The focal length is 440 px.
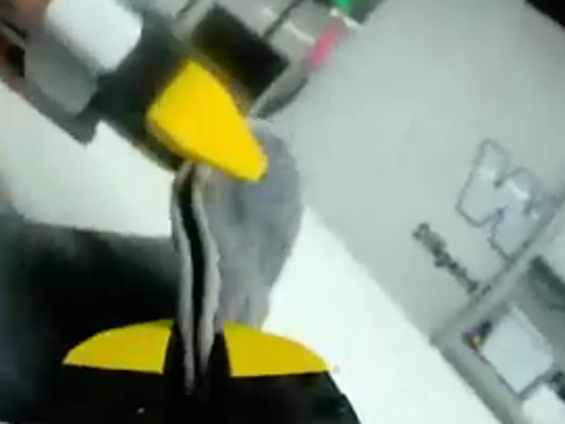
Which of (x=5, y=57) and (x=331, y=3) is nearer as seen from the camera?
(x=5, y=57)

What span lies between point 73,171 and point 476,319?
1904 mm

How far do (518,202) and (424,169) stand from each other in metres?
0.629

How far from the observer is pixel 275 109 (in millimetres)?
2763

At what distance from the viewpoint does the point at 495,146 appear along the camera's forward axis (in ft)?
8.019

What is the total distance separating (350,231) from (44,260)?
2590 mm

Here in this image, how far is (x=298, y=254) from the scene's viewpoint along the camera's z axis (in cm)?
61.8

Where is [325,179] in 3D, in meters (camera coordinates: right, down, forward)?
(0.264, -0.192, 2.719)

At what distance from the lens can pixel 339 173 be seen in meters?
2.693

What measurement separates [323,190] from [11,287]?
2.621 m

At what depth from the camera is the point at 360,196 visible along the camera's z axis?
8.788 ft

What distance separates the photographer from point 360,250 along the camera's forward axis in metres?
2.673

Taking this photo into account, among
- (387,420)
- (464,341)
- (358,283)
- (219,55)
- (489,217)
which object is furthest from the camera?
(219,55)

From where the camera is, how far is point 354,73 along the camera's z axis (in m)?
2.630

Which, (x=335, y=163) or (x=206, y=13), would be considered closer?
(x=335, y=163)

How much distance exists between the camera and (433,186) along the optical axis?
2.558 meters

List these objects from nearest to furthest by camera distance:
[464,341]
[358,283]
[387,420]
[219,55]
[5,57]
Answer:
[5,57] → [387,420] → [358,283] → [464,341] → [219,55]

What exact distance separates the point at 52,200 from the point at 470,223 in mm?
2553

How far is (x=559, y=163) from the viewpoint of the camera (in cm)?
228.1

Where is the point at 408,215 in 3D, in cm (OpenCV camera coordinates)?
(75.8, 4.1, 259.3)

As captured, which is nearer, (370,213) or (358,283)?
(358,283)

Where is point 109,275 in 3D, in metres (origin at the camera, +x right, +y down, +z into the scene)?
(-0.076, 0.031, 0.187)

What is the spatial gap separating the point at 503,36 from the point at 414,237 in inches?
53.51
